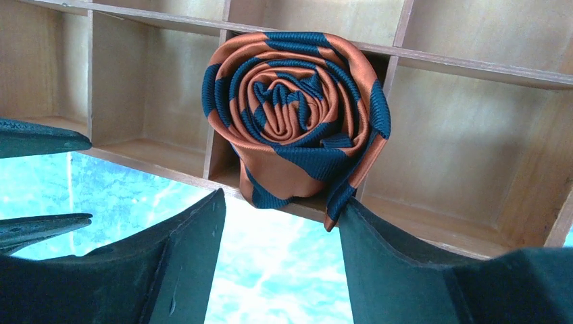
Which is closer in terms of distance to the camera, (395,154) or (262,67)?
(262,67)

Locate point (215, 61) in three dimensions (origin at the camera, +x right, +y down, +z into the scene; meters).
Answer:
(-0.036, -0.047, 0.137)

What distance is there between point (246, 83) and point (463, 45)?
0.121 m

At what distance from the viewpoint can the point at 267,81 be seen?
0.137 meters

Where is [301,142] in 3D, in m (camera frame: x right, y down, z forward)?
(0.004, -0.008, 0.126)

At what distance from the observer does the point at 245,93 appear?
0.448ft

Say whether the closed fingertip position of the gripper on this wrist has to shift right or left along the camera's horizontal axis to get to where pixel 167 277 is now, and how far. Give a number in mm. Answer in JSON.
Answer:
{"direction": "left", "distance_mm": 28}

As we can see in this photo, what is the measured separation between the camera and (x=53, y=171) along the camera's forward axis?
0.862 ft

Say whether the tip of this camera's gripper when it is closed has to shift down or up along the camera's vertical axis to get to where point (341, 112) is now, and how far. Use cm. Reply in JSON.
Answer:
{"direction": "up", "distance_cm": 4.0}

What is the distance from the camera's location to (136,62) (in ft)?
0.655

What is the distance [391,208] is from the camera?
17.5 centimetres

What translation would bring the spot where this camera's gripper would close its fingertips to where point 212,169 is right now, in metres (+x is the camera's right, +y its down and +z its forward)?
(-0.039, -0.013, 0.017)

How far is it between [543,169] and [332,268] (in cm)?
13.9

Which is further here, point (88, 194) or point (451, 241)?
point (88, 194)

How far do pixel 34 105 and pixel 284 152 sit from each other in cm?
22.3

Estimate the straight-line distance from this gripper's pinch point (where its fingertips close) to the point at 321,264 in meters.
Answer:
0.090

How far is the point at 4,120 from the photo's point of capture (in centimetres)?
11.8

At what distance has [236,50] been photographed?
0.452 ft

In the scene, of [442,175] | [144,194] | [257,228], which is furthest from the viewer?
[144,194]

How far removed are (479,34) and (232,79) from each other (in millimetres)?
134

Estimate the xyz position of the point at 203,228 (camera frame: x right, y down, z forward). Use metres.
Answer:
(-0.033, 0.026, 0.110)

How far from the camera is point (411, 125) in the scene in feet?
0.572

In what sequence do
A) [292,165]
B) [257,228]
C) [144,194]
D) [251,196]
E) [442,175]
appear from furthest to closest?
[144,194] > [257,228] > [442,175] > [251,196] > [292,165]

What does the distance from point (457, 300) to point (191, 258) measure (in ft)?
0.259

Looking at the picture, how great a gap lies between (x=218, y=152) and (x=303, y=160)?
67 mm

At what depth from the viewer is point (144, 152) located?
0.193 metres

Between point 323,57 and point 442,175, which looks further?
point 442,175
